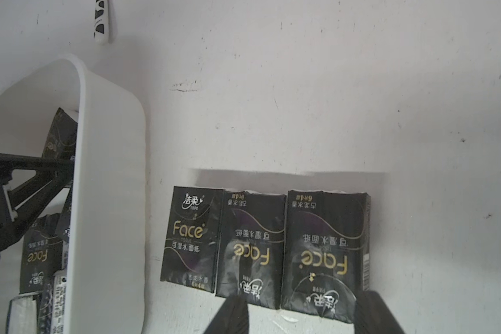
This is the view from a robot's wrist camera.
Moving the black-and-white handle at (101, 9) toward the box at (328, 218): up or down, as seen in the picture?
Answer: down
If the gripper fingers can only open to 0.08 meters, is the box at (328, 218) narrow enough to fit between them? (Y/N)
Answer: Y
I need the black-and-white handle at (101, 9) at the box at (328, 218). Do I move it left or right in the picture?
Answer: right
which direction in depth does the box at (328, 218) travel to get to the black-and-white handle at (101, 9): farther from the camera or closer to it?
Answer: farther
